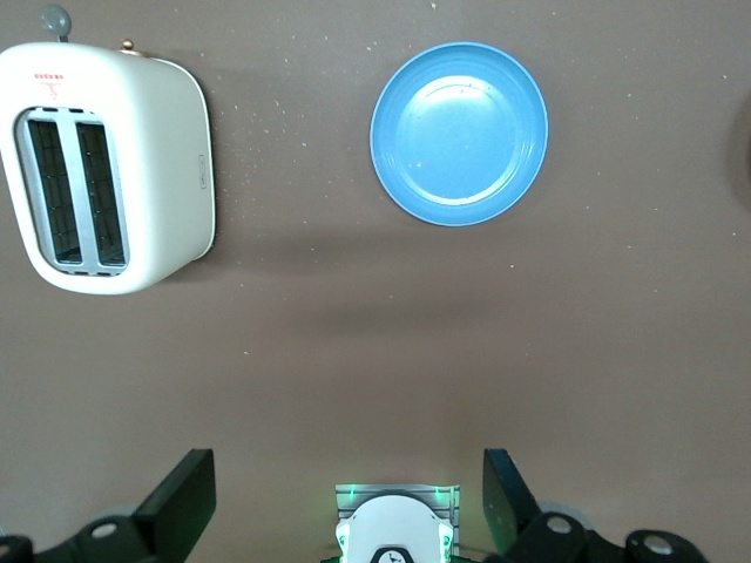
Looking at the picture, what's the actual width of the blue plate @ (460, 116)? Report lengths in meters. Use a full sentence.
The true width of the blue plate @ (460, 116) is 0.197 m.
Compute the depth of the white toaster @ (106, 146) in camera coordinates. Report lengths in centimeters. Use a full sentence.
The z-distance from the camera to the white toaster @ (106, 146) is 42.4 cm.
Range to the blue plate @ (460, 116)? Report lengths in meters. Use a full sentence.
The blue plate @ (460, 116) lies at roughly 0.518 m from the camera.
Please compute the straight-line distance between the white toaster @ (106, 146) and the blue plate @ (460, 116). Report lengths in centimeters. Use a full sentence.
Going straight from the white toaster @ (106, 146) to the blue plate @ (460, 116) covers 36.7 cm.
